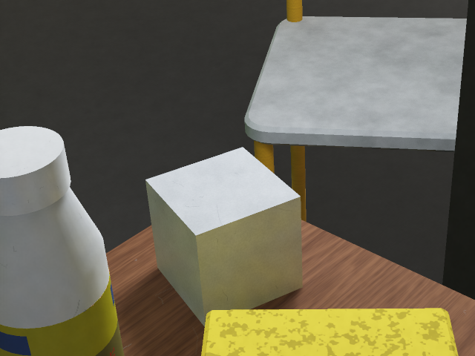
Q1. Find which of the cube near (226,233) and the surface at (106,114) lies farther from the camera. Answer in a sentence.
A1. Comparing the cube near (226,233) with the surface at (106,114), the object at greater depth is the surface at (106,114).

Q2. Tell me how far into the scene the surface at (269,301) sits, measured from the camera. Answer in a sentence.
A2. Looking through the camera, the surface at (269,301) is about 0.38m away.

Q3. Say which is more distant from the camera: the surface at (431,152) or the surface at (416,127). Answer in a sentence.
A3. Of the surface at (431,152) and the surface at (416,127), the more distant from the viewpoint is the surface at (431,152).

